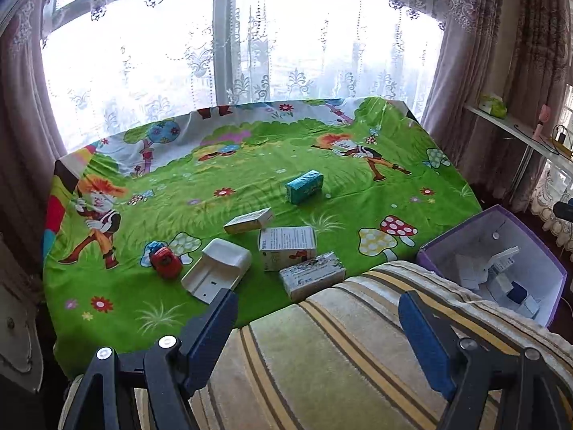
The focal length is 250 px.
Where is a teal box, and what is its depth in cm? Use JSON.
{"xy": [300, 189], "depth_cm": 39.7}
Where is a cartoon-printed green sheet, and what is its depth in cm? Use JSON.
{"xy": [172, 180], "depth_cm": 45.9}
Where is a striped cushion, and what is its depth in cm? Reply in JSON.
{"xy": [322, 383], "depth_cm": 14.1}
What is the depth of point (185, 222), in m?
0.36
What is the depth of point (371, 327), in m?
0.18
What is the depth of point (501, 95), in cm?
108.9
